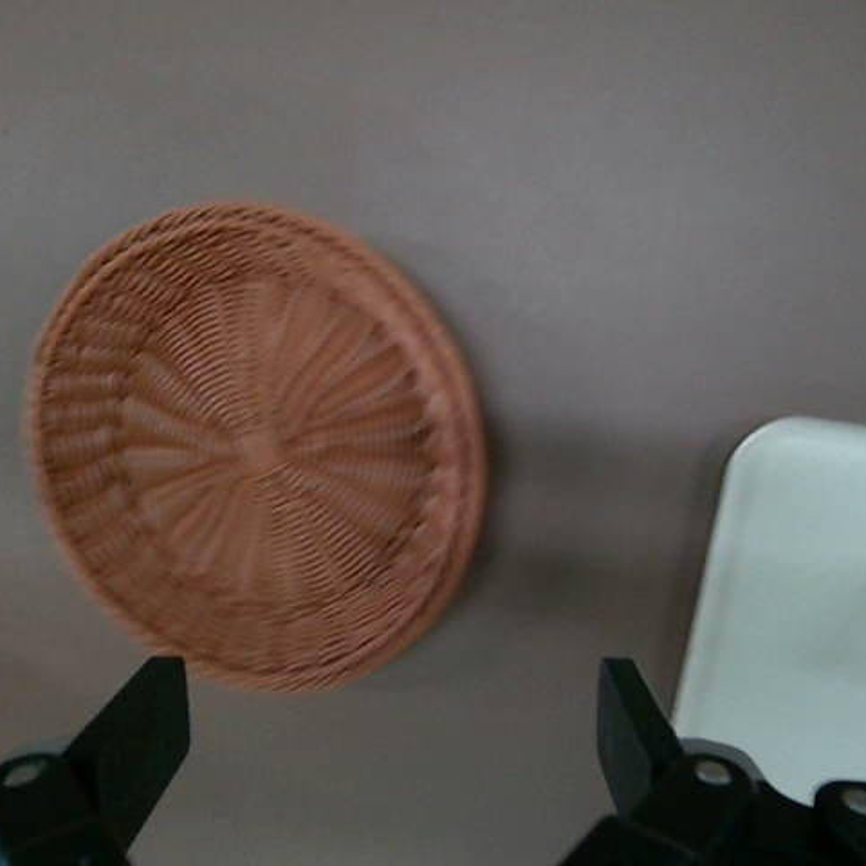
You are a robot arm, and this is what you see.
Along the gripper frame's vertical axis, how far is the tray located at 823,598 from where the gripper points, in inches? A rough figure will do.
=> 3 down
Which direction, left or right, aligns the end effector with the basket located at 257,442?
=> left
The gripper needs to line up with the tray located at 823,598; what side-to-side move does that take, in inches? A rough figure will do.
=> 9 right
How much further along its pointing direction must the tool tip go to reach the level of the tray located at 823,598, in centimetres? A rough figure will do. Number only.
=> 23
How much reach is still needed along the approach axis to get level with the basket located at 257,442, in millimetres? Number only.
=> 293
